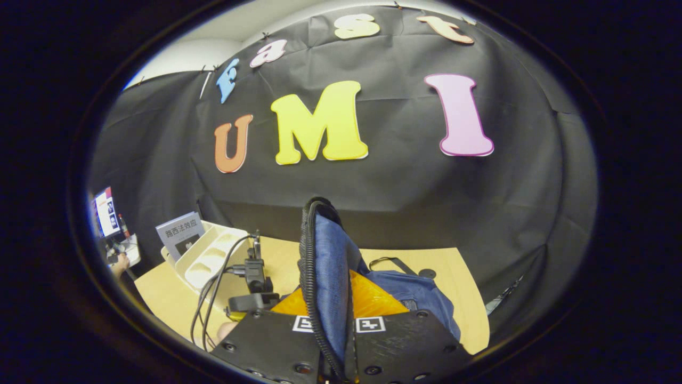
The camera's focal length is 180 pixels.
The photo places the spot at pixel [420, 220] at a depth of 0.538 m.
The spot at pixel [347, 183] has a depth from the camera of 0.575 m.
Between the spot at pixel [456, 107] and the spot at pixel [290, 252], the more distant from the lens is the spot at pixel [290, 252].
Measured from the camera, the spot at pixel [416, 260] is 0.521 m away.
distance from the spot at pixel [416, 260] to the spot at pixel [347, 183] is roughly 0.374 m
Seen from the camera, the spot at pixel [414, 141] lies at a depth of 0.459 m.
